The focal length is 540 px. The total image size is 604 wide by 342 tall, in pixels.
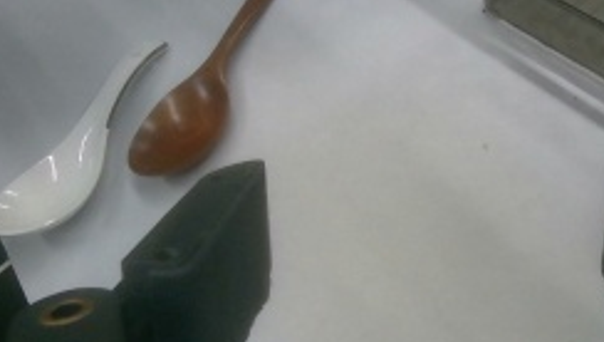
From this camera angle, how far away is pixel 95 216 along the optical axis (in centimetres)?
26.9

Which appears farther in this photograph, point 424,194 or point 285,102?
point 285,102

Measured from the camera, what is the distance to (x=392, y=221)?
22.9 centimetres

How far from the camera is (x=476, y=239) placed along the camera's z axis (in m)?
0.21

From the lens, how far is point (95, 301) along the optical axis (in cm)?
7.1

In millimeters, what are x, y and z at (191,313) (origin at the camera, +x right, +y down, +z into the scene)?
(-13, 18, 71)

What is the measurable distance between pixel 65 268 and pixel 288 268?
0.10 metres

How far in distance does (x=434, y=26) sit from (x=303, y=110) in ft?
0.28

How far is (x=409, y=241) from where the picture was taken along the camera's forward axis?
0.729 feet

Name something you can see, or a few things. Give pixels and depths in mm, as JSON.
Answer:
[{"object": "wooden spoon", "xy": [199, 95], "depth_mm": 276}]

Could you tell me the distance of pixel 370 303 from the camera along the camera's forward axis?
213 millimetres

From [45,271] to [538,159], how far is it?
225 millimetres

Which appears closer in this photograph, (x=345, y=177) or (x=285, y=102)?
(x=345, y=177)

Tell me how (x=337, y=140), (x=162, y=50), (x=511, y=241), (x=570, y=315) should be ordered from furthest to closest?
(x=162, y=50) > (x=337, y=140) > (x=511, y=241) > (x=570, y=315)

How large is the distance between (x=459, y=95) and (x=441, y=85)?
0.01 m

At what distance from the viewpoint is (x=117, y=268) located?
0.822 ft

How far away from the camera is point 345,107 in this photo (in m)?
0.27

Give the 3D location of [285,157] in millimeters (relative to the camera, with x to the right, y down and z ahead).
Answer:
(-7, -7, 261)
